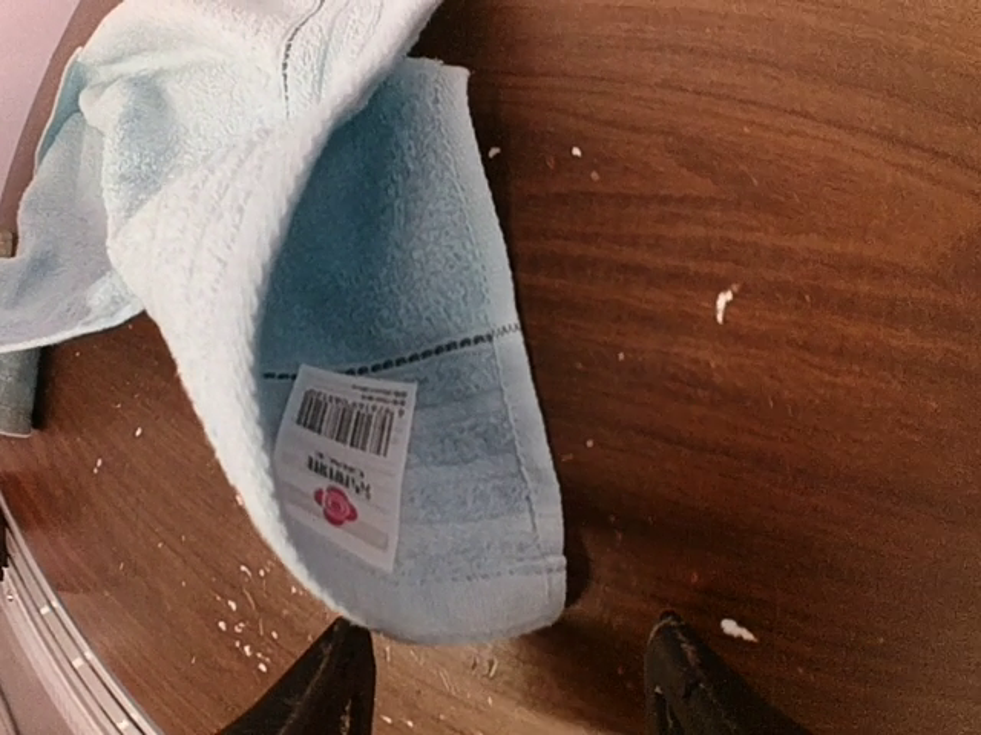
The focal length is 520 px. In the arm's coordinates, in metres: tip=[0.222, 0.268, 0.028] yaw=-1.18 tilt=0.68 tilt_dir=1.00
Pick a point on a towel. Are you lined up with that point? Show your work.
Towel: pixel (206, 103)
Going straight down, the gripper lands at: (511, 638)
Error right in the image: about -0.119 m
Error up in the image: about 0.163 m
Image right, in the arm's axes = (cos(yaw), sin(yaw)) = (cos(-1.18), sin(-1.18)) = (0.381, -0.925)
Image up, in the arm's axes = (-sin(yaw), cos(yaw)) = (0.925, 0.381)
Move = error right * image right + error up * image up = -0.119 * (0.381, -0.925) + 0.163 * (0.925, 0.381) = (0.105, 0.172) m
Target = tip + move = (0.222, 0.268) + (0.105, 0.172) = (0.327, 0.440) m
Distance to move = sqrt(0.105^2 + 0.172^2) = 0.202 m
Lined up (within 0.02 m)? 0.202 >= 0.02, so no
